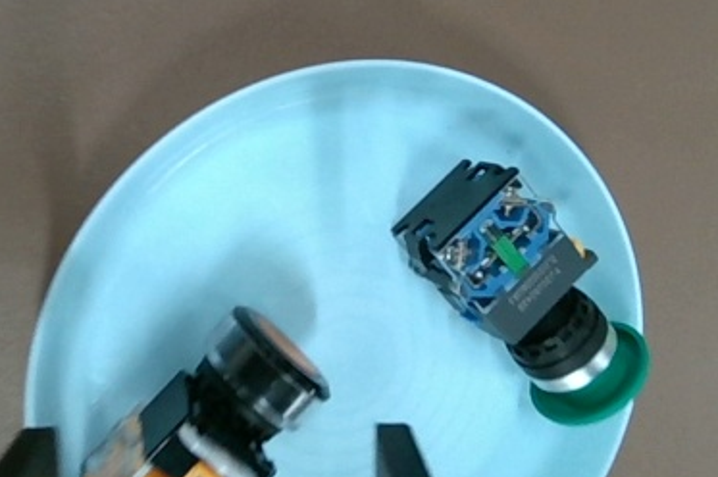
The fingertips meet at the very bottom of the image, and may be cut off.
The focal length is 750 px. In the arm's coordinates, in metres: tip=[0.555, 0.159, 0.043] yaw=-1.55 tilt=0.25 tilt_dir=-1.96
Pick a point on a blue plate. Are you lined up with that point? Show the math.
Blue plate: pixel (266, 204)
Where the gripper would land: (197, 389)
Gap right in the picture ≈ 0.025 m
Gap up in the picture ≈ 0.043 m
Picture right, in the arm's axes = (cos(yaw), sin(yaw)) = (cos(-1.55), sin(-1.55)) = (0.021, -1.000)
Picture up, in the arm's axes = (-sin(yaw), cos(yaw)) = (1.000, 0.021)
Move = gap right * picture right + gap up * picture up = 0.025 * (0.021, -1.000) + 0.043 * (1.000, 0.021) = (0.044, -0.024) m
Target = tip + move = (0.555, 0.159) + (0.044, -0.024) = (0.599, 0.135) m
Length of the move = sqrt(0.044^2 + (-0.024)^2) = 0.050 m
Lined up (within 0.02 m)? 0.050 >= 0.02, so no
